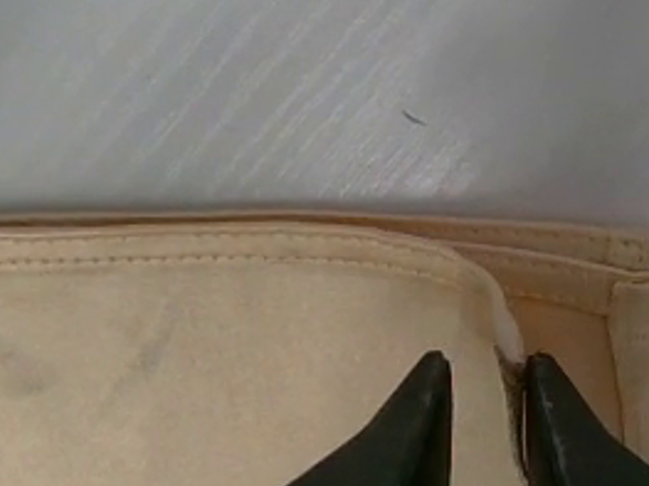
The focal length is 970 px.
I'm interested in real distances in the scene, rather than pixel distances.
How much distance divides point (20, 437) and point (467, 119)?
0.349 ft

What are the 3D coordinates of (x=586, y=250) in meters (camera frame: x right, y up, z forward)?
(0.044, -0.001, 0.157)

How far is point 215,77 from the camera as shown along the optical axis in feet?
0.554

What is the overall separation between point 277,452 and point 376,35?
7.8 cm

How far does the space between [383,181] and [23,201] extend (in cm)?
6.6

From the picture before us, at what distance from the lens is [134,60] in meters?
0.172

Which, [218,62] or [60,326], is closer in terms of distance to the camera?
[218,62]

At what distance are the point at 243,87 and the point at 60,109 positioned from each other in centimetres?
3.4

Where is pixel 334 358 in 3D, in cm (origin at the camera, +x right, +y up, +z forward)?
(0.2, -2.1, 17.6)

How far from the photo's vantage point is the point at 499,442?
170 millimetres

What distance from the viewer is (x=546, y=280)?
16.0 centimetres

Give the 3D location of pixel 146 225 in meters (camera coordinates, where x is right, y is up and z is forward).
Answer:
(-0.030, 0.003, 0.178)

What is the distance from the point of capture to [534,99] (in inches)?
6.08

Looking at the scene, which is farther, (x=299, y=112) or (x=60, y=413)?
(x=60, y=413)

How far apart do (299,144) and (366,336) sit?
0.117ft

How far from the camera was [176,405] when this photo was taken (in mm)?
187

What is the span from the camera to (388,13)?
15.8 centimetres

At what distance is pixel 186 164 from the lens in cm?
17.5

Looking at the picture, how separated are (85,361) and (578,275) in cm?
9.3

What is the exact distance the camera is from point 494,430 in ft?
0.557
